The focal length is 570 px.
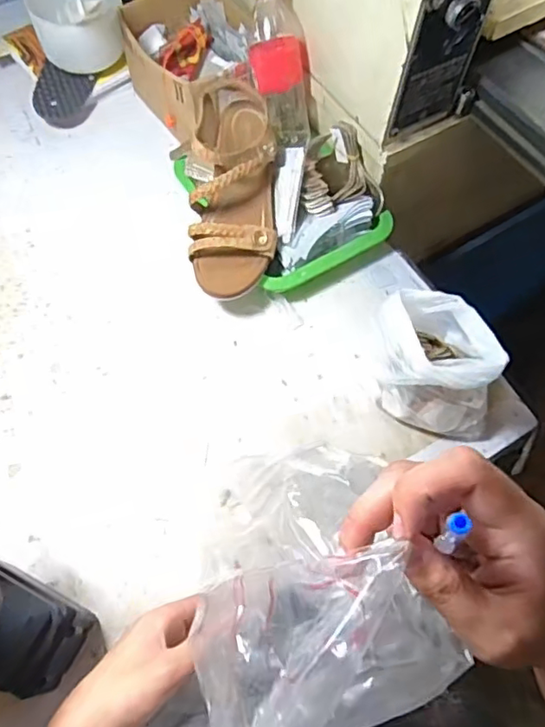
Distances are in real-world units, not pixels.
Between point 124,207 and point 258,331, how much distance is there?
260mm

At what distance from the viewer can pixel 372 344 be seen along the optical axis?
2.248ft

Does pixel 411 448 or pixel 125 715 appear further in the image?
pixel 411 448

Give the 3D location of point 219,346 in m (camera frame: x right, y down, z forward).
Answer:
(-0.064, -0.020, 0.680)

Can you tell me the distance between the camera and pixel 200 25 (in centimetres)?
76.7

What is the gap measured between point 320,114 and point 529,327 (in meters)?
1.064

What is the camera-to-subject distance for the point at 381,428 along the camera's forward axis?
640 mm

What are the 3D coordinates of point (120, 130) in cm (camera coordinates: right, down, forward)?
(-22.0, -33.7, 82.4)

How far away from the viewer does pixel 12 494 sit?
1.920 feet

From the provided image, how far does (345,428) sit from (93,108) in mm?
613

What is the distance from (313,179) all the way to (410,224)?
398 mm

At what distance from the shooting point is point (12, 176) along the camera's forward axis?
788mm

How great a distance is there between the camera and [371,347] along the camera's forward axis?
2.242ft

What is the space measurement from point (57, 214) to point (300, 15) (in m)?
0.393

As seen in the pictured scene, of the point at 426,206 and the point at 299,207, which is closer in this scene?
the point at 299,207

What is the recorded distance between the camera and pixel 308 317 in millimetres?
698

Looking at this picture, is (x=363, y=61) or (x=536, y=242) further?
(x=536, y=242)

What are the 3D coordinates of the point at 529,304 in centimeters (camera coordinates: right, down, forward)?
(68.4, -15.6, 157.1)

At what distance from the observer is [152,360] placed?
67.2 centimetres

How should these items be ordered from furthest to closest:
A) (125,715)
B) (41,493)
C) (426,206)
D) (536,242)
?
(536,242) → (426,206) → (41,493) → (125,715)

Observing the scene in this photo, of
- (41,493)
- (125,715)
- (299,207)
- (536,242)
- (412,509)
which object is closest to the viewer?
(412,509)

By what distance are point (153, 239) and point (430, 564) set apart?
594 millimetres

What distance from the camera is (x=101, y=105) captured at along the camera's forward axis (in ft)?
2.797
